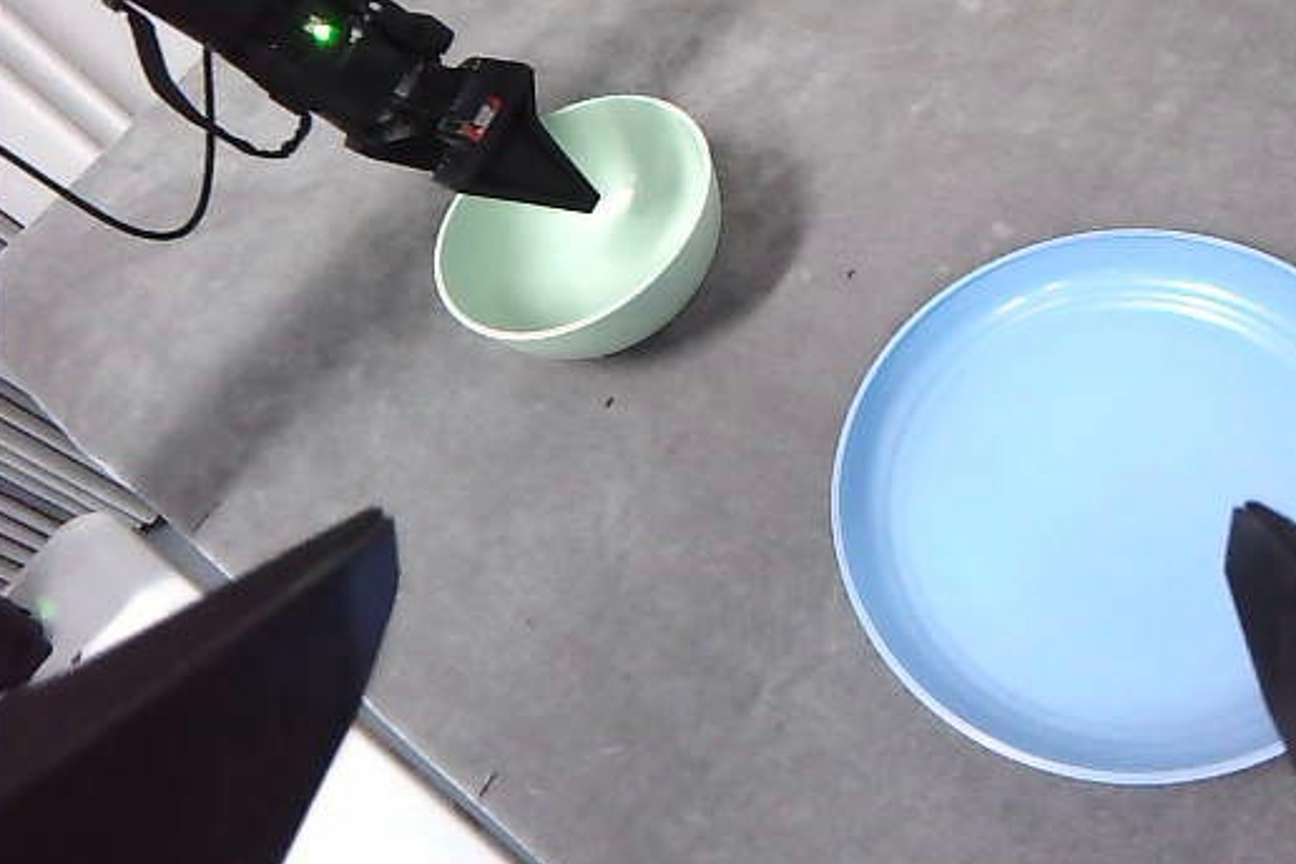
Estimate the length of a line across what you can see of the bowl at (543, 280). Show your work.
Physical size ≈ 13.2 cm
Edge pixels: (482, 335), (700, 130)
Size in the image = √((700 − 482)² + (335 − 130)²) = 299 px
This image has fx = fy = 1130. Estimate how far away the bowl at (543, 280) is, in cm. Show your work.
Depth = focal length × physical size / size in the image = 1130 × 13.2 / 299 = 49.9 cm
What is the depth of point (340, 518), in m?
0.51
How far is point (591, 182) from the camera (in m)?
0.56
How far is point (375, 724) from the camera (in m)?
0.45
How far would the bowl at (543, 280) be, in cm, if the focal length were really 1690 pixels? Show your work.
Depth = focal length × physical size / size in the image = 1690 × 13.2 / 299 = 74.6 cm
